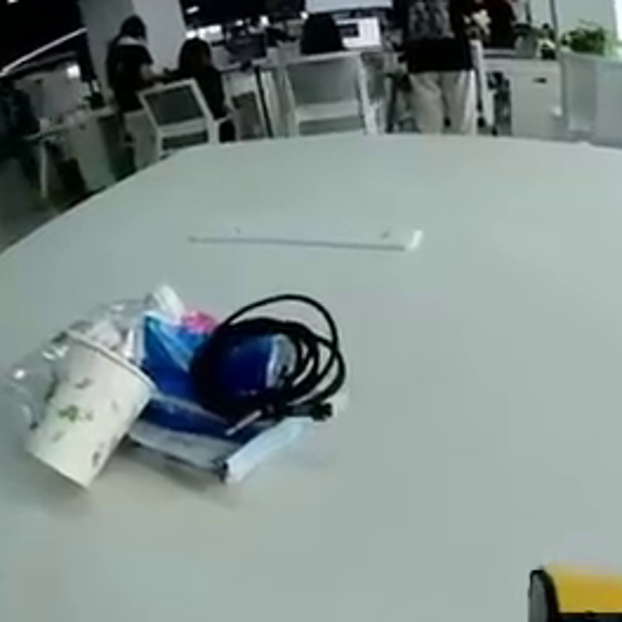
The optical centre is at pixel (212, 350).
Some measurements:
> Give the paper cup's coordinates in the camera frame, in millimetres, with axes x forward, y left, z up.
[301, 91, -21]
